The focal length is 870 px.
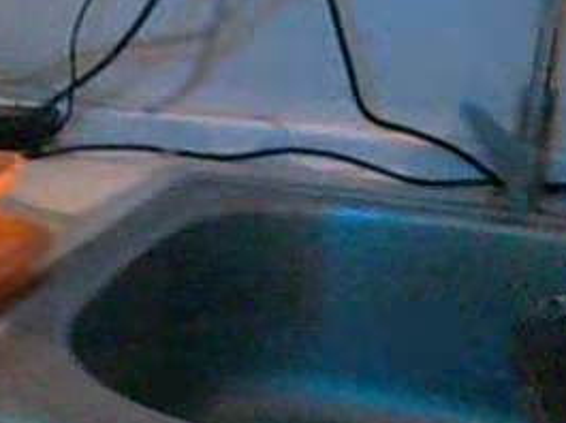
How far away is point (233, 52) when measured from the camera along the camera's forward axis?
0.740 metres

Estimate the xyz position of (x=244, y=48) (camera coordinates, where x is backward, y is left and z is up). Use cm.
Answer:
(-73.6, 3.4, 13.8)

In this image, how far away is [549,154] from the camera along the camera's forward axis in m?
0.712

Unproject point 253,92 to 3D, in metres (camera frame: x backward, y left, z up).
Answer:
(-0.751, 0.028, 0.102)

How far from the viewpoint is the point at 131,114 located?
77.5cm

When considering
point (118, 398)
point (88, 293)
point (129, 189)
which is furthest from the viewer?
point (129, 189)

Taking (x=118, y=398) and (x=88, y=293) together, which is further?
(x=88, y=293)

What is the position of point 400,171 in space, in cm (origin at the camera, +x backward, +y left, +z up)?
(-72.2, -9.4, 3.2)

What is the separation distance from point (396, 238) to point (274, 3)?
0.717ft

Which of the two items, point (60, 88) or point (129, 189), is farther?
point (60, 88)

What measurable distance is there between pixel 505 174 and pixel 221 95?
0.813 feet

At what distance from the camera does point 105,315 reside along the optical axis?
0.487 metres

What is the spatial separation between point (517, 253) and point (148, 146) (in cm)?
31.8

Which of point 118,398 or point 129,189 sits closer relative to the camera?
point 118,398

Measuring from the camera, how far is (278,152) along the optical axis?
74.9 centimetres

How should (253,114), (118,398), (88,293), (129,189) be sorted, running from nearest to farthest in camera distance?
(118,398) < (88,293) < (129,189) < (253,114)

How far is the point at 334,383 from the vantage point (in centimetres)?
68.1

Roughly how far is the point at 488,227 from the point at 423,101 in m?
0.126

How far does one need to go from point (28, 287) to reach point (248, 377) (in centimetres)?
25.2

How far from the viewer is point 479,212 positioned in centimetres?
66.3

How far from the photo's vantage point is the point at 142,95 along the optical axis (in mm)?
773

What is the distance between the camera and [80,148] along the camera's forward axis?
73.3 cm

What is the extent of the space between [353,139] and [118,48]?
0.683 ft
